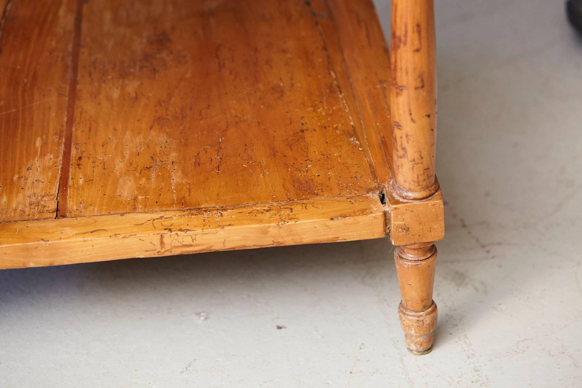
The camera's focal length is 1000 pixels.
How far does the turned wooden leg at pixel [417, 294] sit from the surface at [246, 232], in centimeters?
15 cm
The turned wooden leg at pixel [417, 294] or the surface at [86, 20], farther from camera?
The surface at [86, 20]
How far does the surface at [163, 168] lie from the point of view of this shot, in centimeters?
85 cm
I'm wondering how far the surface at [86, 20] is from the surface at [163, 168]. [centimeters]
27 cm
